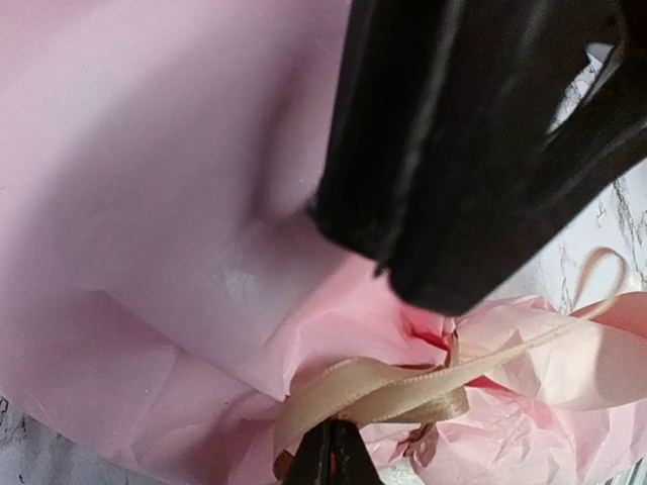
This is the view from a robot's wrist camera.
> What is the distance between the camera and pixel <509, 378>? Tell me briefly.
Roughly 11.0 centimeters from the viewpoint.
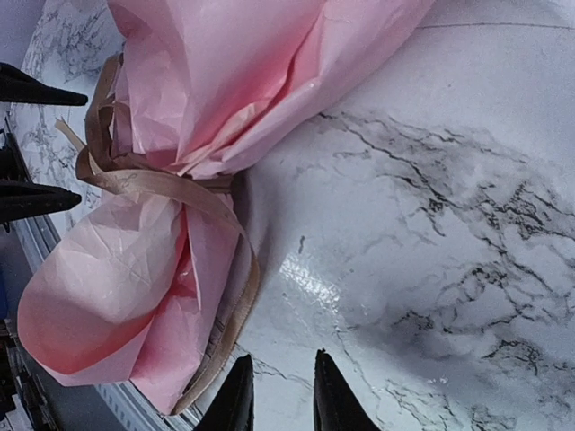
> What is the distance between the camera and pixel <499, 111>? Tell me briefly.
Roughly 9.1 centimeters from the viewpoint.
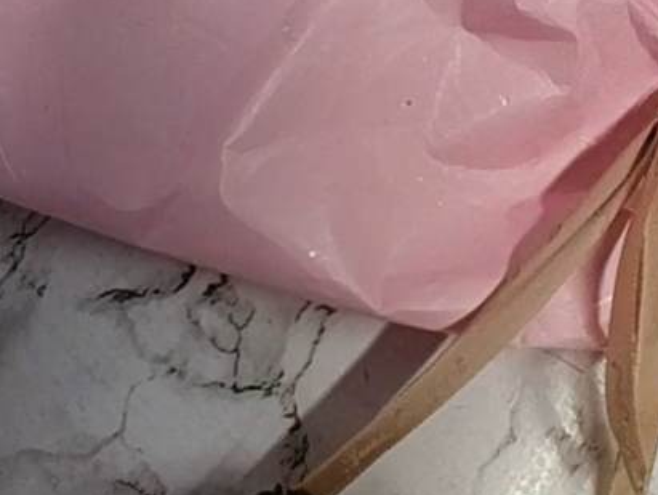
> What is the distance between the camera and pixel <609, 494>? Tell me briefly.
Roughly 10.7 centimeters from the viewpoint.
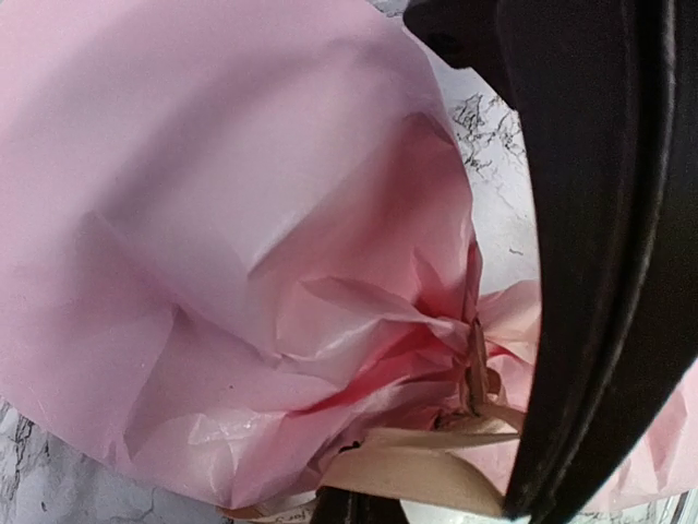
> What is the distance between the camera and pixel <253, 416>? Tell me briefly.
Roughly 10.6 centimeters from the viewpoint.
